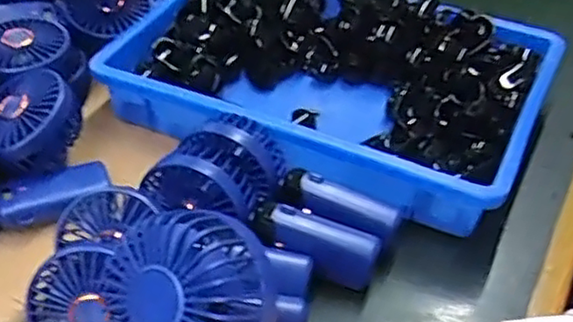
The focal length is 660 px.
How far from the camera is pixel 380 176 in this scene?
51.8 cm

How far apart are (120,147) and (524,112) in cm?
34.7

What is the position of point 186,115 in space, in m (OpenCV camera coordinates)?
(-0.088, -0.039, 0.575)

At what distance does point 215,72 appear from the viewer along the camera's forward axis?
0.598 meters

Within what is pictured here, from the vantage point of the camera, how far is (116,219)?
463mm

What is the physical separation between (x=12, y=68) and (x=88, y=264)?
0.750 feet

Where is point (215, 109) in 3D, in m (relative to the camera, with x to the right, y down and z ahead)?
(-0.059, -0.041, 0.548)

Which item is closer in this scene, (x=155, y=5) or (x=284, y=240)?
(x=284, y=240)

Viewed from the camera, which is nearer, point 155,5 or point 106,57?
point 106,57

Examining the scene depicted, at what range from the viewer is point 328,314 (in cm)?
48.2

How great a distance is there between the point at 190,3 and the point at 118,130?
0.492 feet

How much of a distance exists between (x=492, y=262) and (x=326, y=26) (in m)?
0.293

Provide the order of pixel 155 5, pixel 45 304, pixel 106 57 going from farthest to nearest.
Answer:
1. pixel 155 5
2. pixel 106 57
3. pixel 45 304

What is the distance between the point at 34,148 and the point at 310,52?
0.952 feet

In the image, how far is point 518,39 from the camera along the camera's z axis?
2.087 feet

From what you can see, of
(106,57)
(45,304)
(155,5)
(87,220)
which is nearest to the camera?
(45,304)

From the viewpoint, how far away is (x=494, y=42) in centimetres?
63.9

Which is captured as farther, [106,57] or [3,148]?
[106,57]

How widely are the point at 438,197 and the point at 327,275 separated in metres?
0.101

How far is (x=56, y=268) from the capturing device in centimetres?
41.7

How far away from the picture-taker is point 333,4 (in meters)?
0.699

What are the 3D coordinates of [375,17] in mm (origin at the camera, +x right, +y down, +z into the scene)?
(83, -136, 664)

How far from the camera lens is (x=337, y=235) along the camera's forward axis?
1.584 feet
